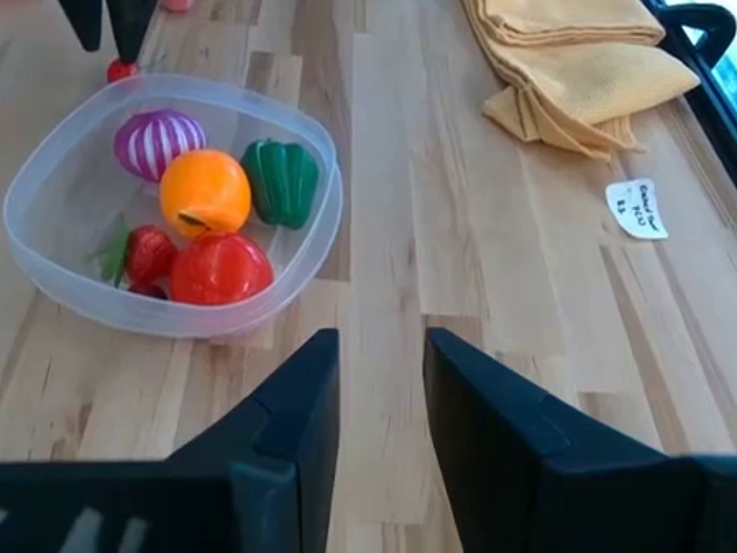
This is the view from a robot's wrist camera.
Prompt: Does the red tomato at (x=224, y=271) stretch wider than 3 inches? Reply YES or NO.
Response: NO

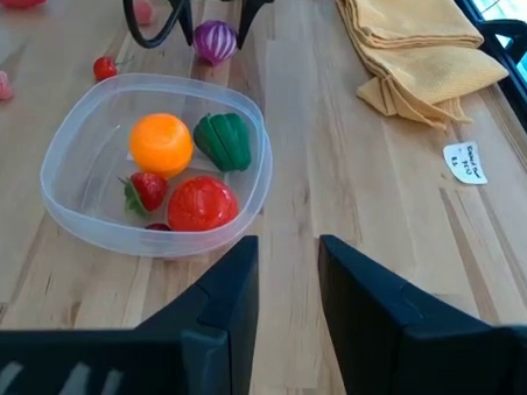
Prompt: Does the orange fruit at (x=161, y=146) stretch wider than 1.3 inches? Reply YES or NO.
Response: YES

